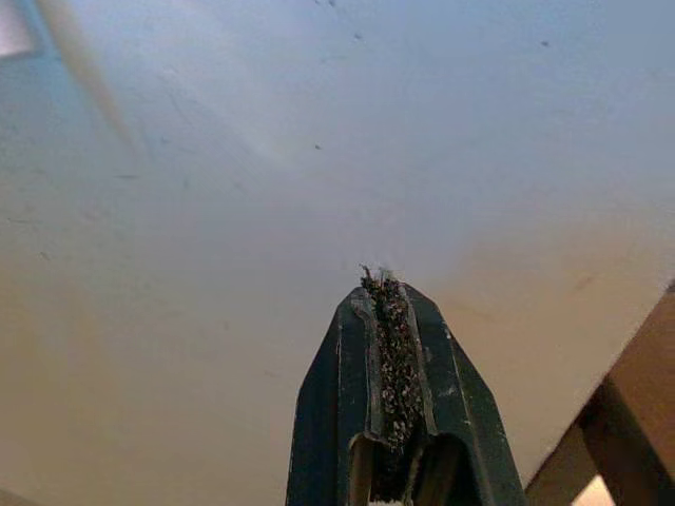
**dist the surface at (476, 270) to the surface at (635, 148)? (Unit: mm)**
61

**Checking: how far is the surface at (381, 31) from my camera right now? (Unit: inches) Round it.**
5

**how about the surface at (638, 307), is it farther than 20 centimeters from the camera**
No

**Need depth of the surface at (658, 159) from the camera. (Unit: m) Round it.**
0.12

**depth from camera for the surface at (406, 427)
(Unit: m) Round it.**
0.07

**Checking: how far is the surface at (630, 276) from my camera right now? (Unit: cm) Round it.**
14

